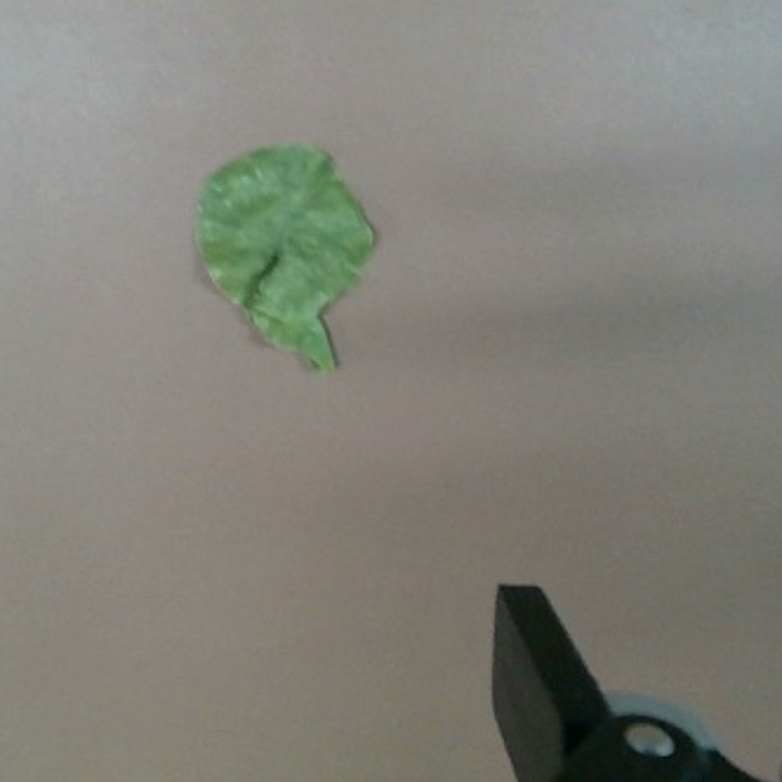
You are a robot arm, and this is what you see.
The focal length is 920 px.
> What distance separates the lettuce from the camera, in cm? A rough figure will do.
Estimated at 58 cm.
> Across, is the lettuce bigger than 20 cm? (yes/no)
no
